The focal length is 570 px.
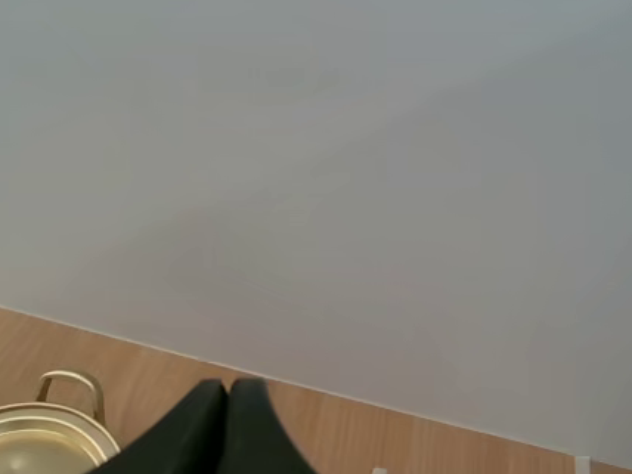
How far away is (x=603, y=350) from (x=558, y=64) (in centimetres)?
21.9

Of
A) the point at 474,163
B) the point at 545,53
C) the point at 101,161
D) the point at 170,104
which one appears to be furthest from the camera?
the point at 101,161

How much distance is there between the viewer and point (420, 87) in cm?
31.9

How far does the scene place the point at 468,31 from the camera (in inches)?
11.57

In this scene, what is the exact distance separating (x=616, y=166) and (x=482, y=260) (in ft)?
0.331

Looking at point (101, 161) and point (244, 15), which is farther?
point (101, 161)

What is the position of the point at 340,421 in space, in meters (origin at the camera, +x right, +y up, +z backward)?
(0.021, -0.163, -0.503)

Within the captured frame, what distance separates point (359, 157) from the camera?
1.172 feet

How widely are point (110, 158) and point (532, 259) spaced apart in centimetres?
29.9

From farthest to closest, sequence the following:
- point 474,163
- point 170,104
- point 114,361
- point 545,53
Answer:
point 114,361 > point 170,104 > point 474,163 > point 545,53

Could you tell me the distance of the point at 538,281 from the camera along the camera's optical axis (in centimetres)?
38.4

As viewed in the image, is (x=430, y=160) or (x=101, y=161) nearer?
(x=430, y=160)

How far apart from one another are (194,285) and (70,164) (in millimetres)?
137

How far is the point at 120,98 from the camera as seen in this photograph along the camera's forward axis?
37.3 cm

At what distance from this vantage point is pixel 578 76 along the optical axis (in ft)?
0.967

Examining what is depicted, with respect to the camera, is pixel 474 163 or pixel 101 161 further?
pixel 101 161

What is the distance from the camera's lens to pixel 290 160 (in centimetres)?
37.2

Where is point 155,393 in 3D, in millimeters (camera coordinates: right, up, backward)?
(-147, -143, -515)

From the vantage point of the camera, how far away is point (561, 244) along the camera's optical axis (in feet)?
1.185

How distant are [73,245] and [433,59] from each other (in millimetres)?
339

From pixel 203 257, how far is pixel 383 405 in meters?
0.212

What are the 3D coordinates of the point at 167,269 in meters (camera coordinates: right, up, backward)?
(-0.124, -0.027, -0.472)

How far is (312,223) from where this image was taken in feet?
1.317
